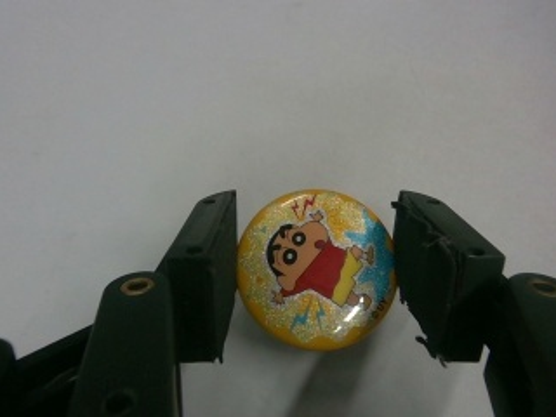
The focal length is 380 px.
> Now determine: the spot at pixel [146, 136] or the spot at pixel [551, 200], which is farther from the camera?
the spot at pixel [146, 136]
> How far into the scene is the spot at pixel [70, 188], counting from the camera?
0.143 meters
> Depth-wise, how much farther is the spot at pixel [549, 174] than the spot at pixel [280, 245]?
0.046 meters
